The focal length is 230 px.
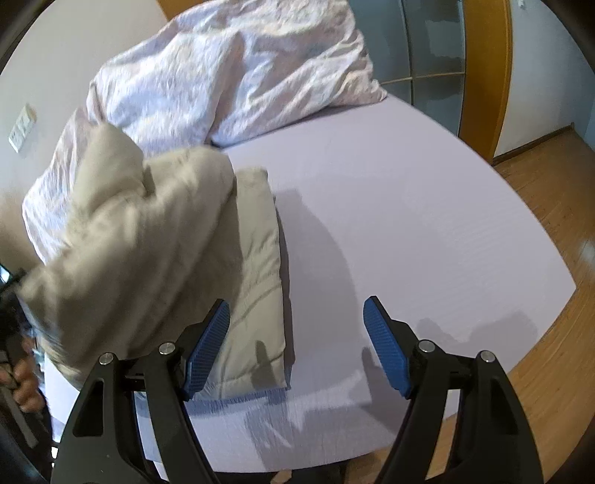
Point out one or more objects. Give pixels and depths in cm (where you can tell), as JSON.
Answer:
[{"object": "bare sheet", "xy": [409, 205], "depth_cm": 21.3}, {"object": "jacket", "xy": [149, 242]}, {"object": "orange-framed wardrobe", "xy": [483, 75]}, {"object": "crumpled pale floral duvet", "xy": [223, 75], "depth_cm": 31.0}]

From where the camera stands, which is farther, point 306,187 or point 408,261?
point 306,187

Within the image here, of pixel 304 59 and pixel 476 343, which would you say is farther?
pixel 304 59

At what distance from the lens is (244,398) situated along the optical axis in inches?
5.38

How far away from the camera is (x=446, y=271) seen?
160mm

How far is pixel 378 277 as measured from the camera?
0.176 meters

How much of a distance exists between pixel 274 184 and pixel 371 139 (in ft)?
0.541

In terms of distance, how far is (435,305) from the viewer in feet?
0.480

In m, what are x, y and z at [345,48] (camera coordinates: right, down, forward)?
(0.099, -0.392, 0.334)

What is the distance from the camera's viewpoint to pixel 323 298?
178mm

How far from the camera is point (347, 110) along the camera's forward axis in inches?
15.61

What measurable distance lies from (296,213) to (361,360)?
162 mm

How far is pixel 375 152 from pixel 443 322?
0.779 ft

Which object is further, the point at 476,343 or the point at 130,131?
the point at 130,131

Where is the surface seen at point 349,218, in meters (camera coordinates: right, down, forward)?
(0.052, -0.023, 0.221)

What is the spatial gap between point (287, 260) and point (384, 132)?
0.859 feet

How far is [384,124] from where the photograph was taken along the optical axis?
331 millimetres

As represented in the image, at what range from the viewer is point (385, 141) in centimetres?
30.0
